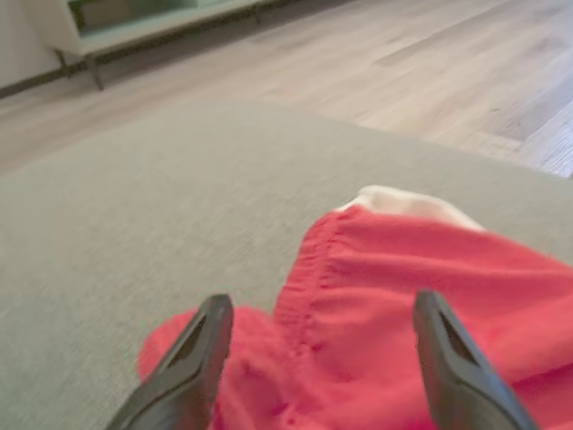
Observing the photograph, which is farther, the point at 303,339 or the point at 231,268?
the point at 231,268

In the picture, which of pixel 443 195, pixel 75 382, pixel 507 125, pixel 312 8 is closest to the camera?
pixel 75 382

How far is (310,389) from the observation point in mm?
152

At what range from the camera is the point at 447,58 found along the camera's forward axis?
1.695m

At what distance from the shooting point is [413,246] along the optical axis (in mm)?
189

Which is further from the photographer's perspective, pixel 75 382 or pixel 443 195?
pixel 443 195

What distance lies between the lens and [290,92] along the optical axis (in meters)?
1.605

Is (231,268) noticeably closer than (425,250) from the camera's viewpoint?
No

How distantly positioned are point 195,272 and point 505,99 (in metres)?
1.349

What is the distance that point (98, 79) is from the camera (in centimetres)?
190.4

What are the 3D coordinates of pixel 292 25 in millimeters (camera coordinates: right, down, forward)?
(35, -944, 2381)

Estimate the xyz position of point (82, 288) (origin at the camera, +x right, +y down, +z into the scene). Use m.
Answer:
(-0.119, 0.044, 0.268)

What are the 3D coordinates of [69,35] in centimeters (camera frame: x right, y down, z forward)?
(-79.6, -65.7, 178.6)

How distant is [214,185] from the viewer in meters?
0.347

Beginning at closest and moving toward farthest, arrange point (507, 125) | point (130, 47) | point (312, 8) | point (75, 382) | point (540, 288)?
point (540, 288), point (75, 382), point (507, 125), point (130, 47), point (312, 8)

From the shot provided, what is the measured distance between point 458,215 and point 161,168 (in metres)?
0.265

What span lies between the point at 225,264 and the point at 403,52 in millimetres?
1753

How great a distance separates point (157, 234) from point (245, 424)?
201mm

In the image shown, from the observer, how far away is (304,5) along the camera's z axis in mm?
2749

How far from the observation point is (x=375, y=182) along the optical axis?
32.0 centimetres

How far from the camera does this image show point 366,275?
18.3 cm

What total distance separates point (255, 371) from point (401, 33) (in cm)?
215.3

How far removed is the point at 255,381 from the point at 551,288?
0.117m
